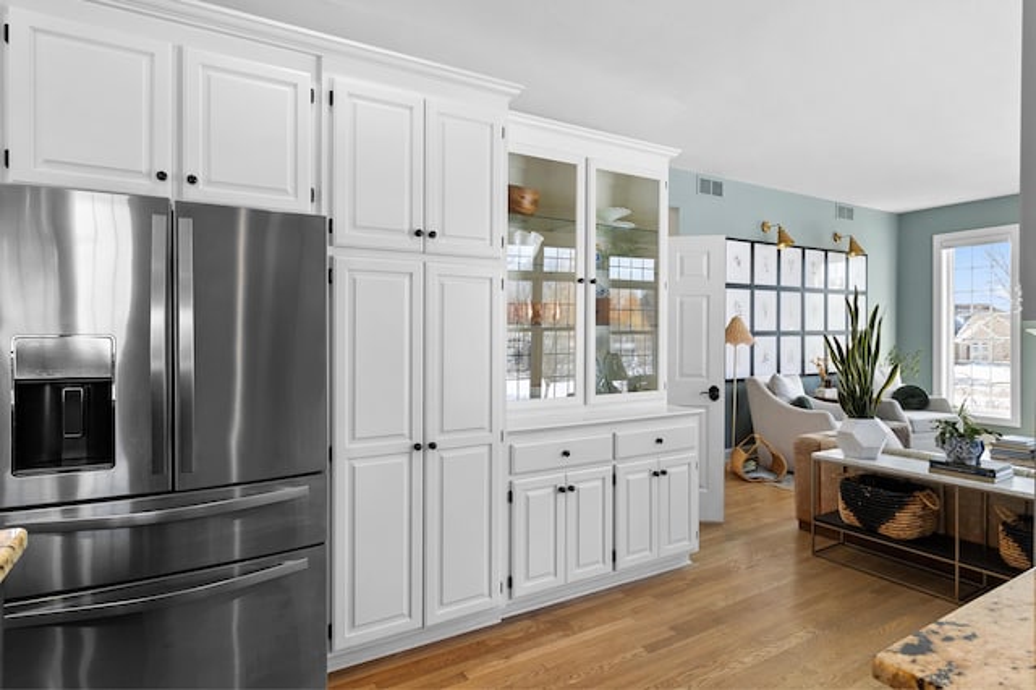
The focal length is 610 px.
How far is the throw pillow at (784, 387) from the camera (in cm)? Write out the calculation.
Edge pixels: (766, 384), (803, 385)
Actual size ≈ 35.1 cm
Size in the image = √((803 − 766)² + (385 − 384)²) = 37 px
Depth = focal length × actual size / size in the image = 610 × 35.1 / 37 = 578.7 cm
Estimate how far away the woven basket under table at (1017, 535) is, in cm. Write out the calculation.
Edge pixels: (1014, 511), (1014, 568)
Actual size ≈ 26.3 cm
Size in the image = 568 − 511 = 57 px
Depth = focal length × actual size / size in the image = 610 × 26.3 / 57 = 281.5 cm
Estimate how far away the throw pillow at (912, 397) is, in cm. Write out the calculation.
Edge pixels: (890, 397), (929, 397)
Actual size ≈ 39.9 cm
Size in the image = 929 − 890 = 39 px
Depth = focal length × actual size / size in the image = 610 × 39.9 / 39 = 624.1 cm
